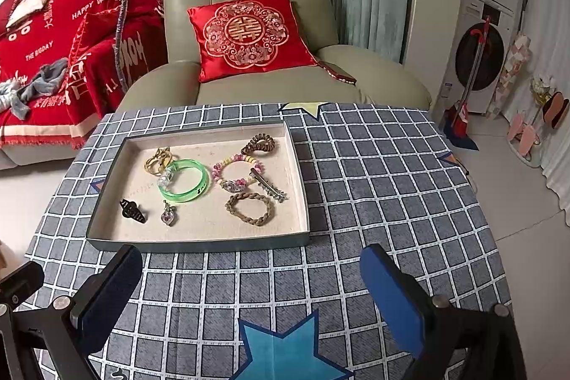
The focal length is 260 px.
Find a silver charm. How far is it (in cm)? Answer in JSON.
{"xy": [169, 217], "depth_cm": 34.0}
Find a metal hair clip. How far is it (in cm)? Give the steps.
Position in the image: (272, 190)
Opposite edges: (251, 174), (283, 200)
Size in the image = sqrt((283 - 251)^2 + (200 - 174)^2) = 41 px
Physical size: about 5.8 cm
Distance = focal length * physical size / size in the image = 260 * 5.8 / 41 = 36.8 cm
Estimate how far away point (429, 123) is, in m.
0.44
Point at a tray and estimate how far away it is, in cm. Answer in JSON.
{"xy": [204, 227], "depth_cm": 33.0}
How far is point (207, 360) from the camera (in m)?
0.22
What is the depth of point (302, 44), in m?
0.86
